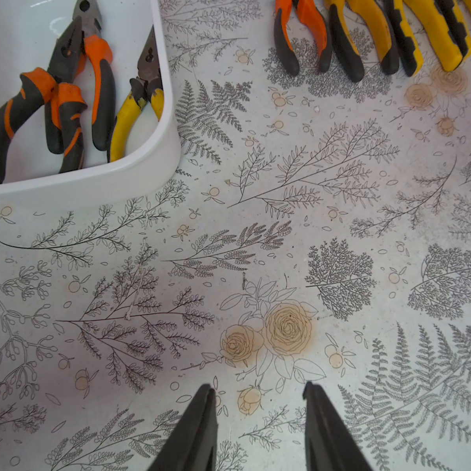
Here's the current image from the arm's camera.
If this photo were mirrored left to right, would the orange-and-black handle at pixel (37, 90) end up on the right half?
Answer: Yes.
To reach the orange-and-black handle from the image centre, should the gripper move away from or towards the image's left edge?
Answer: Towards.
